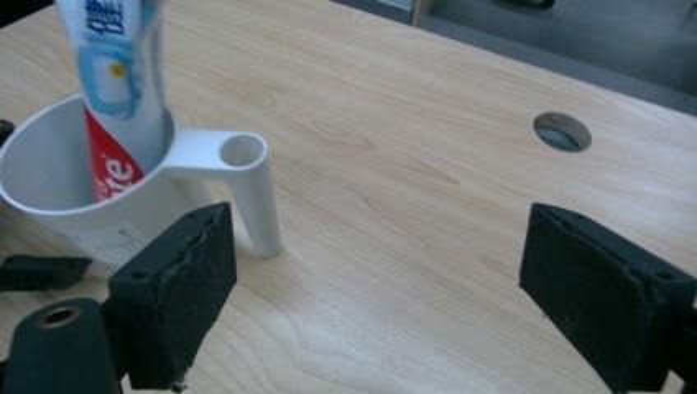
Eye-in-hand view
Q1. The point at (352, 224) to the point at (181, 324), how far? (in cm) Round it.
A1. 19 centimetres

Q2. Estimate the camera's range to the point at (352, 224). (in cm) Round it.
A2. 25 centimetres

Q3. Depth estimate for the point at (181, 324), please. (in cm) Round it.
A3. 7 centimetres

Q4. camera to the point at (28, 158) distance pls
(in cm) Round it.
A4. 17 centimetres

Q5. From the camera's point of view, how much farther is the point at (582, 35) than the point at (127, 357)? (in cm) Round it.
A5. 141 centimetres

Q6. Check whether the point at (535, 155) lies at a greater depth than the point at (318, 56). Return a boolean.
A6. false

